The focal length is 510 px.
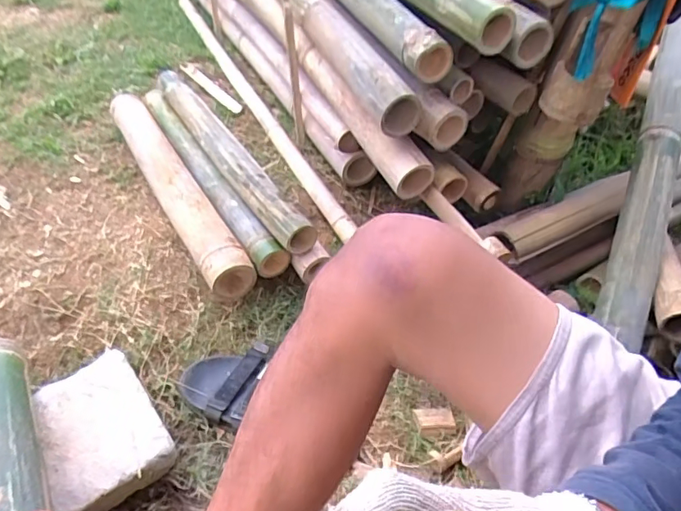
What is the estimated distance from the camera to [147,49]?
5.116 feet

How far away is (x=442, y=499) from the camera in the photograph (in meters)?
0.251

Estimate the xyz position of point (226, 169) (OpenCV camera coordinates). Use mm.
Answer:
(-211, -159, 935)

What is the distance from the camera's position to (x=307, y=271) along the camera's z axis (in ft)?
2.704

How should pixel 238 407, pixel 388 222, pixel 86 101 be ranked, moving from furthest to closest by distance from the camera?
pixel 86 101, pixel 238 407, pixel 388 222

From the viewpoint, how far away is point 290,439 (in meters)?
0.400

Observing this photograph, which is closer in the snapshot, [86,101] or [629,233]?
[629,233]

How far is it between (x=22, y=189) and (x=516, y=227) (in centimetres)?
94.9

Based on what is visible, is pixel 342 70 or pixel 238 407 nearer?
pixel 238 407

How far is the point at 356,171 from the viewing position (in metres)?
1.023

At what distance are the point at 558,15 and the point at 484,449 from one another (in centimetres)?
65.1

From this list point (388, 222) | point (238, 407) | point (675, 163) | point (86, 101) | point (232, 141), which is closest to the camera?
point (388, 222)

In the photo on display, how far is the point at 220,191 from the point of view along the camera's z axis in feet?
3.066

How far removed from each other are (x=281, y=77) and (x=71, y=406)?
0.885 m

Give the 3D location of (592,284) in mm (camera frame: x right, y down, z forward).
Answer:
(467, 54, 941)

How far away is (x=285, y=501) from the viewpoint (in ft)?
1.323

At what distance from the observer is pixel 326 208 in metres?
0.997

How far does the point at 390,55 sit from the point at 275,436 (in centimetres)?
68.8

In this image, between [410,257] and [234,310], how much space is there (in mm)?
528

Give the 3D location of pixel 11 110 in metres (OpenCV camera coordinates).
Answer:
(-0.812, -0.356, 1.247)

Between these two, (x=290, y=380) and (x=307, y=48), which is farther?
(x=307, y=48)

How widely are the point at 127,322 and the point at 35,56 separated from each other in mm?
1077

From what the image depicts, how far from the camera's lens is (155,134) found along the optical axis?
42.08 inches
